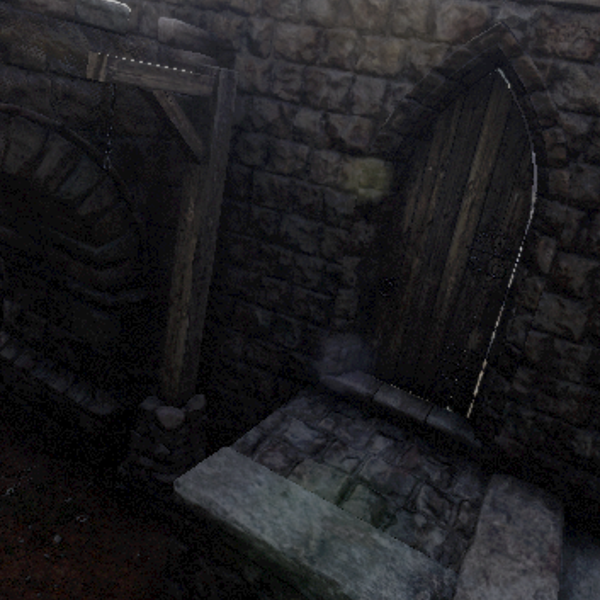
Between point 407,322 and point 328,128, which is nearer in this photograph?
point 328,128

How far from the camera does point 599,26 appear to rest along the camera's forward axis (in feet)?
13.9

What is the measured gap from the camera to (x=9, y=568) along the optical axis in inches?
219

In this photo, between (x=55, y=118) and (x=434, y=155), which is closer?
(x=55, y=118)

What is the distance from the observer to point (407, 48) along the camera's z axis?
514 centimetres

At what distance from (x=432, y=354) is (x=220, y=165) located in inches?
124

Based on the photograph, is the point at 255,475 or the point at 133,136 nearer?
the point at 255,475

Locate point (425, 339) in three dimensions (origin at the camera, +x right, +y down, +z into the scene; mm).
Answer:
(1477, 438, 6236)

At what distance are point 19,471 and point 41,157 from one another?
3622 millimetres

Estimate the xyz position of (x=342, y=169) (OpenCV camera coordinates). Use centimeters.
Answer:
(48, -145, 587)

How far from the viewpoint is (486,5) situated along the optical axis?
15.3ft

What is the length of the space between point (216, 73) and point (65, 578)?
4899mm

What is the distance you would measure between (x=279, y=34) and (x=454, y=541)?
534cm

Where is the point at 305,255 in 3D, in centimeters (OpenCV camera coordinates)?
(8, -54, 642)

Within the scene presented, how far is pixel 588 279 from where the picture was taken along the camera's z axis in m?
4.84

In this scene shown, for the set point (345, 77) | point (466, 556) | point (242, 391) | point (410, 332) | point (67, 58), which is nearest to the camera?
point (466, 556)

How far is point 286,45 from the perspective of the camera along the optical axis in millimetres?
5802

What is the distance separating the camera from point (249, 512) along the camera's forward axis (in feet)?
15.3

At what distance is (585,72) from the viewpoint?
4403 mm

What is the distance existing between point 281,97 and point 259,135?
0.52 metres

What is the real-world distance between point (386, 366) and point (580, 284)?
2508mm

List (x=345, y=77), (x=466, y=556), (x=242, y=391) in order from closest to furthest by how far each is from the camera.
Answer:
1. (x=466, y=556)
2. (x=345, y=77)
3. (x=242, y=391)

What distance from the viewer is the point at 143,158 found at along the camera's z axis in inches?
240
